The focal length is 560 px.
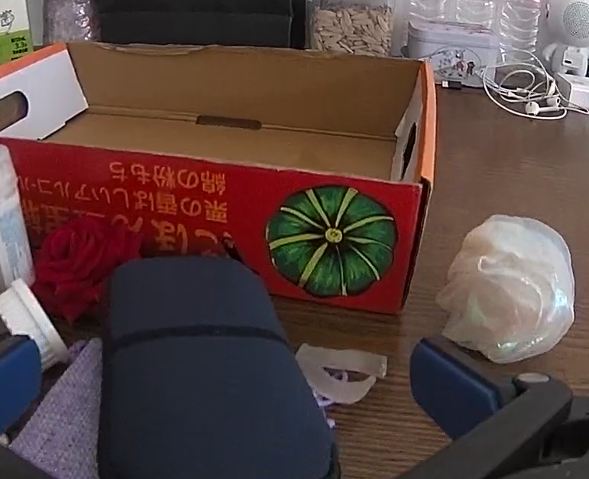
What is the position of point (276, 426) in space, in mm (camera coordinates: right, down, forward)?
(-5, 57, 168)

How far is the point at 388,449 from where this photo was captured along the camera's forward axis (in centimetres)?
20.7

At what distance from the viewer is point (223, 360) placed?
190 mm

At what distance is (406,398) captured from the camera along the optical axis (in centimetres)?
22.9

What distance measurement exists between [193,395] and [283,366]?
35mm

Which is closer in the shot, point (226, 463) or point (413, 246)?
point (226, 463)

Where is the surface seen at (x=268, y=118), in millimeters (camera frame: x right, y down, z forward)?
(-21, -101, 474)

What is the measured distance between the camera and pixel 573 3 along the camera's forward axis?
607 millimetres

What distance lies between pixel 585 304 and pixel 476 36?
412mm

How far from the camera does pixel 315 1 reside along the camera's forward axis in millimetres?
623

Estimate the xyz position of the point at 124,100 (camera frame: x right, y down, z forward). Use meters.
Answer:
(-0.155, -0.127, 0.495)

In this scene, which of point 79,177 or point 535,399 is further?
point 79,177

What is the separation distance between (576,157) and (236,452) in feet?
1.39

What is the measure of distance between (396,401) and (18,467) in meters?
0.19

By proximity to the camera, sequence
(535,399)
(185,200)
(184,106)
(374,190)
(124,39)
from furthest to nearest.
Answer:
1. (124,39)
2. (184,106)
3. (185,200)
4. (374,190)
5. (535,399)

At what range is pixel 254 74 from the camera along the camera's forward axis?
0.46 metres

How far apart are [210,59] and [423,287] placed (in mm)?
275

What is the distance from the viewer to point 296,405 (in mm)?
179

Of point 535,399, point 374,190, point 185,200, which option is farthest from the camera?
point 185,200

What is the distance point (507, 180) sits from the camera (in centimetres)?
41.3

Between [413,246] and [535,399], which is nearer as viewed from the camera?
[535,399]

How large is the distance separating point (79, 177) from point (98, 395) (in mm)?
121

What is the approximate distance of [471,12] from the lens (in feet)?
2.13
